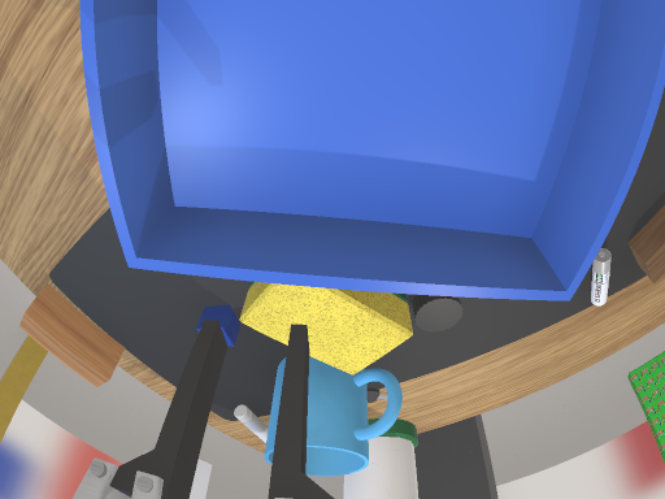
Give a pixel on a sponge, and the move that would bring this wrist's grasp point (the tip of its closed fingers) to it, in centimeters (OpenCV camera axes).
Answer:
[331,321], offset (2.5, 1.1, 7.5)

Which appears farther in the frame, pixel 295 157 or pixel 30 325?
pixel 30 325

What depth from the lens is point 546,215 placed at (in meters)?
0.171

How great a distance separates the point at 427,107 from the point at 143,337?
0.927 ft

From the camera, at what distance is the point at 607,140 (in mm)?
117

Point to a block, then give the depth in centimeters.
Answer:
(225,319), 22.0 centimeters

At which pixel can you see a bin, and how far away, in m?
[372, 138], 0.156 m

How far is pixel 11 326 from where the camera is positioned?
1.536 metres

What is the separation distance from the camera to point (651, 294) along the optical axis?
0.220 m

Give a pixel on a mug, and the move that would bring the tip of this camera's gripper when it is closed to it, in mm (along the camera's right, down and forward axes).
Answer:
(338,417), offset (29, 85, 102)

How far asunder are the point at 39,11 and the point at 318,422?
0.312 metres

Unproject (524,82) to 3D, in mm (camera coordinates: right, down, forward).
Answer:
(93, -81, 132)

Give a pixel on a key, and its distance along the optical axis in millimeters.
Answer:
[376,395], 294 millimeters

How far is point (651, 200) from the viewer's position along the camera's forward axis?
16.5cm

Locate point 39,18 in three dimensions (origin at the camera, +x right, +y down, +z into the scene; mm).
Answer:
(-167, -131, 109)

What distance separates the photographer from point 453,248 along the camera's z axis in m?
0.168

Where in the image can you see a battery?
(600, 277)

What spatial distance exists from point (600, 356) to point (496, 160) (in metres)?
0.285

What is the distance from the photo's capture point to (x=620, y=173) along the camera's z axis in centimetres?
11.0

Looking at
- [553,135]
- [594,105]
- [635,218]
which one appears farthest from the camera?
[635,218]

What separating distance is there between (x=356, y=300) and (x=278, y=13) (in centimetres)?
14.6

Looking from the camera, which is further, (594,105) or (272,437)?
(272,437)

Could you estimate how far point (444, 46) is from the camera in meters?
0.127
